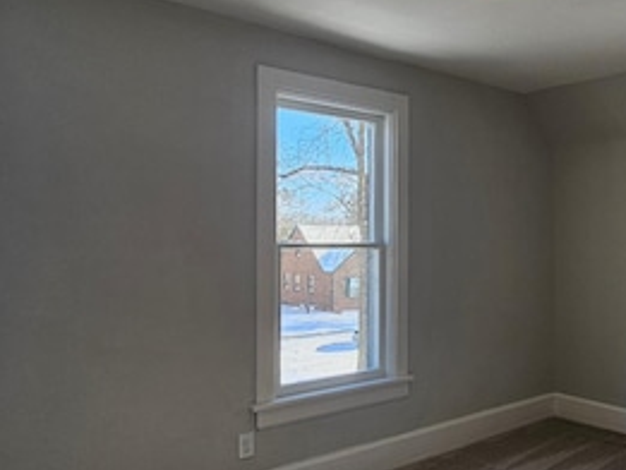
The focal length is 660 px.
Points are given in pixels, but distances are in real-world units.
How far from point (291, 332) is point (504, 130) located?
198cm

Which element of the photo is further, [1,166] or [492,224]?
[492,224]

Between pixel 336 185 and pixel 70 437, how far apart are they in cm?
170

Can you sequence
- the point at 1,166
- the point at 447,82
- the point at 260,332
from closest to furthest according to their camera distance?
the point at 1,166 → the point at 260,332 → the point at 447,82

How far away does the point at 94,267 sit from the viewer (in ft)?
9.91

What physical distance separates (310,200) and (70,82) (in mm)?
1209

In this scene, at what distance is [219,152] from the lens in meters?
3.28

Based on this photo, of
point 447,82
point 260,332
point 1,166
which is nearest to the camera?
point 1,166

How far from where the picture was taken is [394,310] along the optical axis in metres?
3.82

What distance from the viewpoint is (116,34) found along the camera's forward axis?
3061 millimetres

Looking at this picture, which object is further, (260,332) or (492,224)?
(492,224)

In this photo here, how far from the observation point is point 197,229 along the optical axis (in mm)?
3236

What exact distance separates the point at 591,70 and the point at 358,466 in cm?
266

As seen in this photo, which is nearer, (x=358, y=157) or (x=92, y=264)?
(x=92, y=264)

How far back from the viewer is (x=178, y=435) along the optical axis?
321 centimetres

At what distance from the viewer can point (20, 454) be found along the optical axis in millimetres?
2894

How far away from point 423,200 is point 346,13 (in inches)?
50.7

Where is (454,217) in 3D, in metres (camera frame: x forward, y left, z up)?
(4.08, -0.91, 0.11)

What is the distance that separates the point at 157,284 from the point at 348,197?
3.73 ft

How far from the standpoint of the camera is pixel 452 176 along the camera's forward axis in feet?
13.3

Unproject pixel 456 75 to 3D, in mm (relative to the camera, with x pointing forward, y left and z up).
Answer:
(4016, -912, 998)

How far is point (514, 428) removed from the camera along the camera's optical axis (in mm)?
4337

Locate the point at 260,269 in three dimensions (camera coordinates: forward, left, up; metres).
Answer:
(3.39, 0.22, -0.17)
